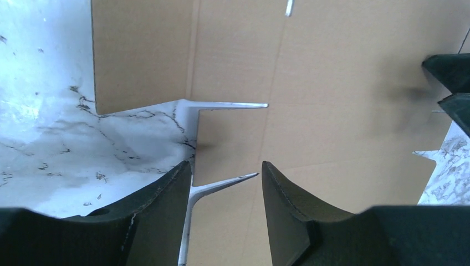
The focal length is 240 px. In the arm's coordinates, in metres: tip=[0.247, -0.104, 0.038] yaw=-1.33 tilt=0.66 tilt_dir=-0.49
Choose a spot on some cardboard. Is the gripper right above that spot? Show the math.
Cardboard: at (325, 62)
Going straight down, the gripper lands at: (209, 149)
Gap right in the image: about 0.101 m
Gap up in the image: about 0.055 m
Image right, in the arm's axes = (cos(yaw), sin(yaw)) = (cos(-1.33), sin(-1.33)) = (0.238, -0.971)
Image up, in the arm's axes = (-sin(yaw), cos(yaw)) = (0.971, 0.238)
Move = gap right * image right + gap up * image up = 0.101 * (0.238, -0.971) + 0.055 * (0.971, 0.238) = (0.077, -0.085) m
Goal = tip + move = (0.247, -0.104) + (0.077, -0.085) = (0.324, -0.189) m
Distance to move = sqrt(0.077^2 + (-0.085)^2) = 0.115 m
Lined up (within 0.02 m)? 0.115 >= 0.02, so no
